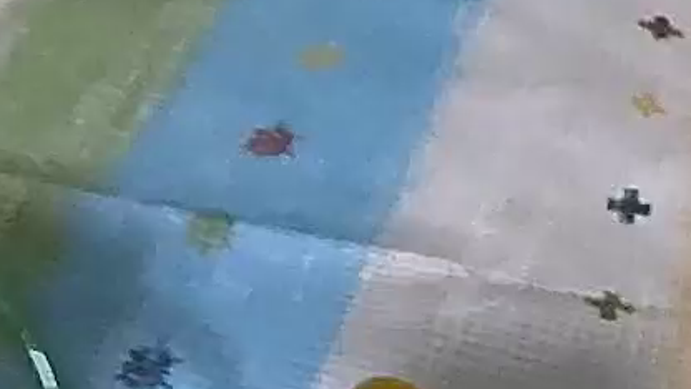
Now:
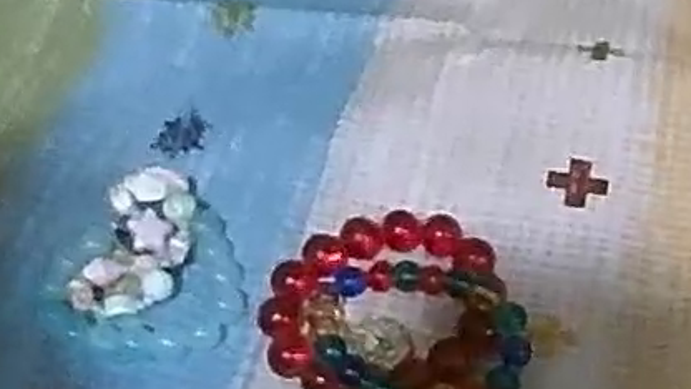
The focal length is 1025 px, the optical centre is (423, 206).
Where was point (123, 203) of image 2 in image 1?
out of view
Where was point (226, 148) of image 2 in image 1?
out of view
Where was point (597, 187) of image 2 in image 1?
out of view
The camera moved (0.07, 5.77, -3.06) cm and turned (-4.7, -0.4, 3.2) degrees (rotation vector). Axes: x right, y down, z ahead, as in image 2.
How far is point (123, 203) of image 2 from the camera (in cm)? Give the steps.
In image 1: out of view, so can't triangulate
Depth by eye: about 33.3 cm
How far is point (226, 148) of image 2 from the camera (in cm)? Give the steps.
In image 1: out of view, so can't triangulate
Depth by eye: about 35.6 cm
